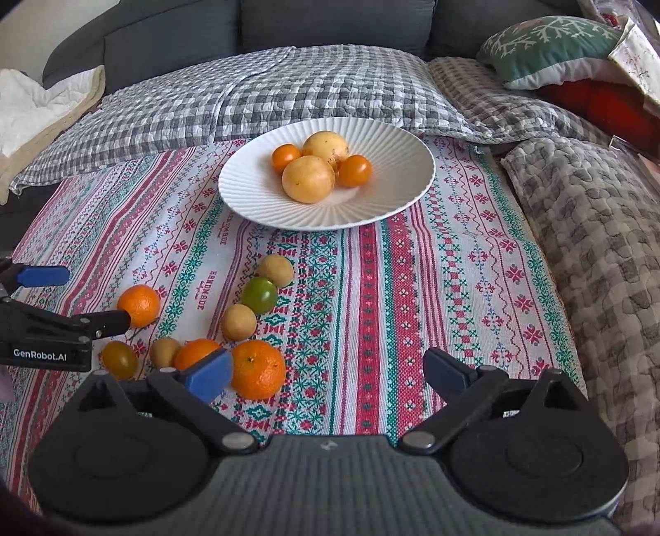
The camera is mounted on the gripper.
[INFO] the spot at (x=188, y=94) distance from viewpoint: 419 mm
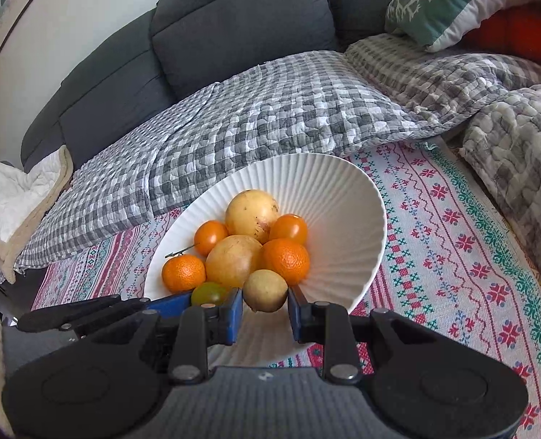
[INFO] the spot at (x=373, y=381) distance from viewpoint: 49 mm
